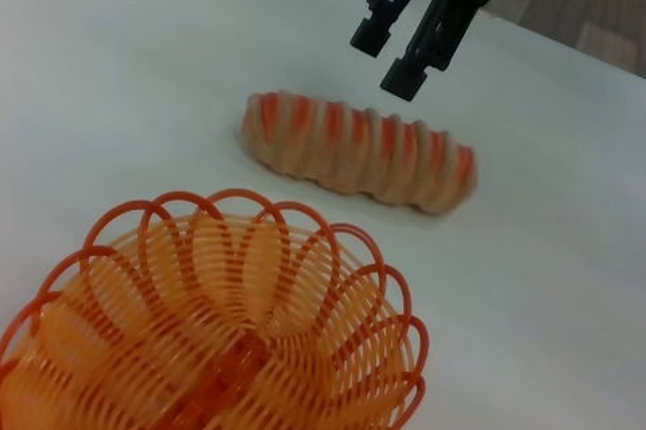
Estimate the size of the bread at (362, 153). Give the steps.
Physical size: about 13.6 cm
Opposite edges: (241, 125), (476, 180)
Size in the image = sqrt((476 - 241)^2 + (180 - 125)^2) = 241 px
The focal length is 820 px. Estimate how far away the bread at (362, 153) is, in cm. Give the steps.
Distance from the camera = focal length * physical size / size in the image = 820 * 13.6 / 241 = 46.3 cm
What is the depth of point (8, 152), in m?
0.414
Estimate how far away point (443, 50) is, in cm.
46.9
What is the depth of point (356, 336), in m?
0.334
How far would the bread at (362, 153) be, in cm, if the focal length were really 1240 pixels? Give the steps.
Distance from the camera = focal length * physical size / size in the image = 1240 * 13.6 / 241 = 70.0 cm
